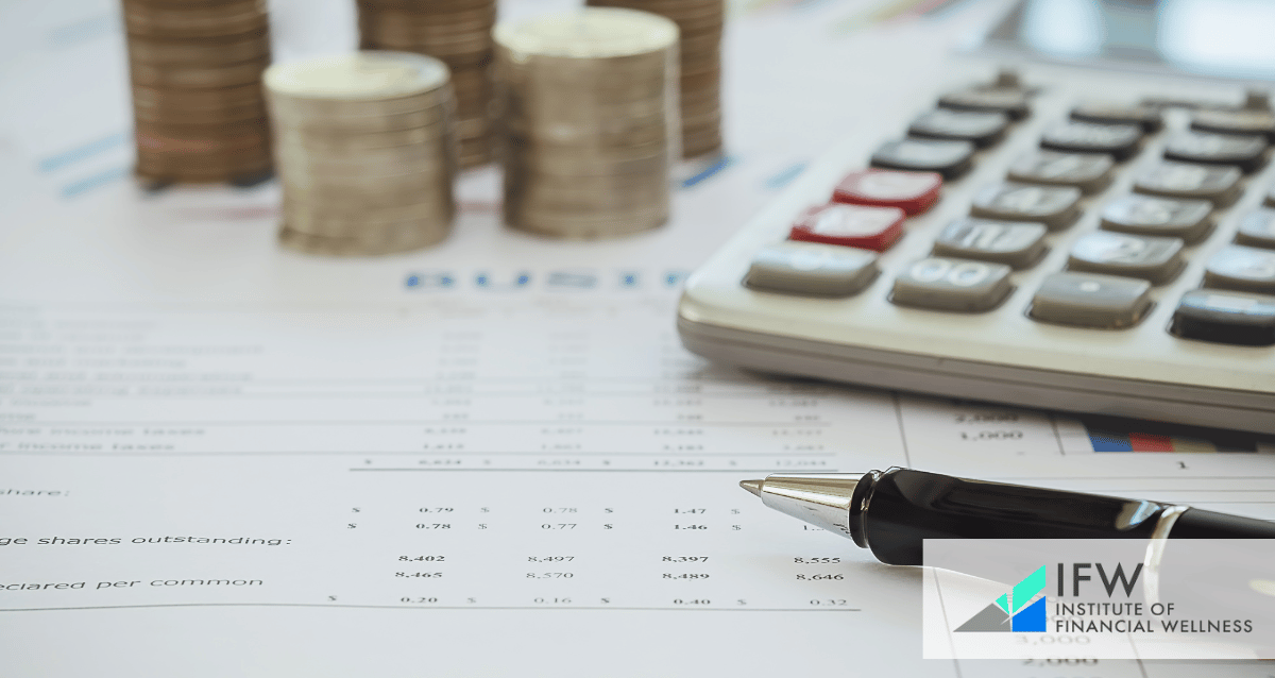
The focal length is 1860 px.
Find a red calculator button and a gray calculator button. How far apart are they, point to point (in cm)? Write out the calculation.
Red calculator button: pixel (850, 225), depth: about 23.1 cm
Gray calculator button: pixel (812, 269), depth: about 22.0 cm
Difference in the image plane: about 0.8 cm
Depth difference = 23.1 - 22.0 = 1.1 cm
Straight-line distance = sqrt(difference in the image plane^2 + depth difference^2) = sqrt(0.8^2 + 1.1^2) = 1.4 cm
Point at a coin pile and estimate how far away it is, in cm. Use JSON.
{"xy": [587, 122], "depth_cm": 25.8}
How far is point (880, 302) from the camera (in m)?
0.22
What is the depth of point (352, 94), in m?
0.25
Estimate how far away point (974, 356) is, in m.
0.21
